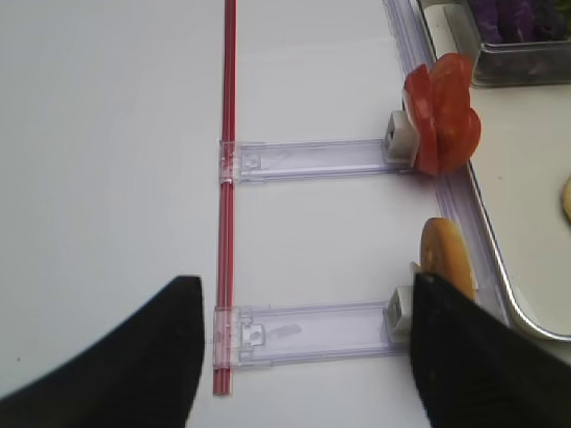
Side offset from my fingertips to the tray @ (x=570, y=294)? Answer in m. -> right by 0.181 m
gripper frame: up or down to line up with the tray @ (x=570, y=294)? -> down
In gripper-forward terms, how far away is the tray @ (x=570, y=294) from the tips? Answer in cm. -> 19.4 cm
